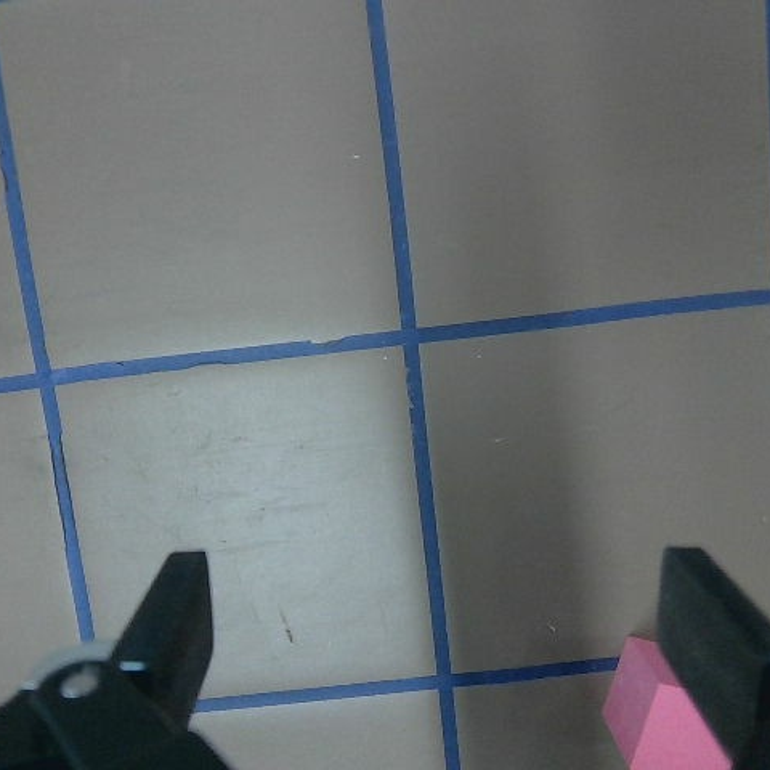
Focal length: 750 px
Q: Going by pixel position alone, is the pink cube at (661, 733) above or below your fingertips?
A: below
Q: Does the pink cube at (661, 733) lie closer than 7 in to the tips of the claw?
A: no
